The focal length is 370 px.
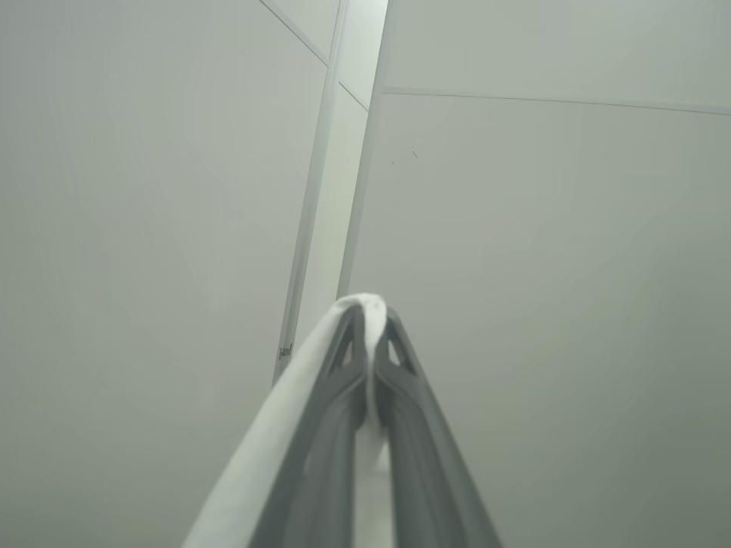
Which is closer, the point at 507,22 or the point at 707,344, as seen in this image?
the point at 707,344

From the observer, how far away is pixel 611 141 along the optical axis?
1.854 ft

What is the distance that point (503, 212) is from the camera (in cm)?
60.6

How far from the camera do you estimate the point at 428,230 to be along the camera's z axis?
64.3cm

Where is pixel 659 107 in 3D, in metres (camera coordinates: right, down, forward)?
(0.444, -0.253, 0.545)

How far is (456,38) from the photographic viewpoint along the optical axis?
0.64 m

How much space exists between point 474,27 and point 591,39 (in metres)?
0.18

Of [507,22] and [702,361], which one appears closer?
[702,361]

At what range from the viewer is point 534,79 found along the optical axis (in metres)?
0.60

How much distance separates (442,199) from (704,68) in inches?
16.93

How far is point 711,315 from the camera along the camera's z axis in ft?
1.71

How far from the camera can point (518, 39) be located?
609mm

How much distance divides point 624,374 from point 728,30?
0.54m

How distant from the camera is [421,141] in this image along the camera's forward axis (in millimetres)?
654

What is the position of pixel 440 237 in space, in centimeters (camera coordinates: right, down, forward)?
(12.9, -6.2, 63.6)

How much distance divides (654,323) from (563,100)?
37.3cm

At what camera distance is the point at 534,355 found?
0.59 meters

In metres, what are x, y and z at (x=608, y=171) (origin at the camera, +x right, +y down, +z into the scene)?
(0.377, -0.159, 0.566)

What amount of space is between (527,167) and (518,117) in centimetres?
8.4

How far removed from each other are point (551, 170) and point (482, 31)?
0.868ft
